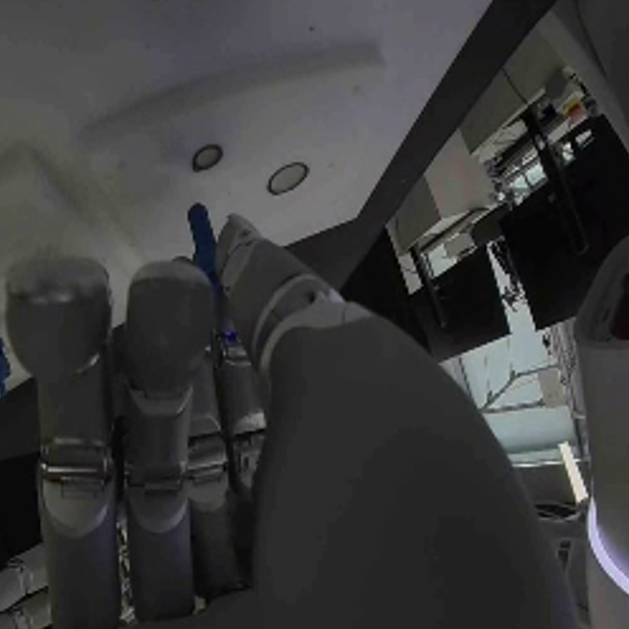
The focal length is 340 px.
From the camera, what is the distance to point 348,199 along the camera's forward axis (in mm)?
249

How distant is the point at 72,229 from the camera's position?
0.115 metres

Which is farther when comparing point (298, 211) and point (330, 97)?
point (298, 211)

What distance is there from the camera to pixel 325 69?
12.0 cm

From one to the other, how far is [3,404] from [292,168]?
0.930 ft

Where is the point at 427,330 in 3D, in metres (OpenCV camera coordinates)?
(0.561, 0.057, 1.656)

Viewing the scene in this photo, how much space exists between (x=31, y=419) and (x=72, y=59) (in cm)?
36.6

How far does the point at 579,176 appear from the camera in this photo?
808 mm

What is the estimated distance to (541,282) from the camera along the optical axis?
990 millimetres

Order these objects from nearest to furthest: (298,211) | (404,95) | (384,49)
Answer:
(384,49) → (404,95) → (298,211)

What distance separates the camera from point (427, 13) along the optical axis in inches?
4.54

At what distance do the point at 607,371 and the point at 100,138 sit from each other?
0.251 metres

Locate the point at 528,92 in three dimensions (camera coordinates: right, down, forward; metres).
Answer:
(0.581, -0.507, 0.782)

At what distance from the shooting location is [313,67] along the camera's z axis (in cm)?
11.6

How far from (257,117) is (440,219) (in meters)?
1.395

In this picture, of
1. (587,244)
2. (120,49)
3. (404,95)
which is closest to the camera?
(120,49)

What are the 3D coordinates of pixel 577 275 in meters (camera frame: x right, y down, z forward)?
(0.795, -0.124, 0.873)

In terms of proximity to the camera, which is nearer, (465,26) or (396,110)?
(465,26)

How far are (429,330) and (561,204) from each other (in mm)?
905

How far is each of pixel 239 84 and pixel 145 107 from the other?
0.031 m

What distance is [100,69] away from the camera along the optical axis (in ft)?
0.253

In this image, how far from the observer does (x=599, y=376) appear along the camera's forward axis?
16.0 cm

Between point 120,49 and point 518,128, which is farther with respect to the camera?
point 518,128
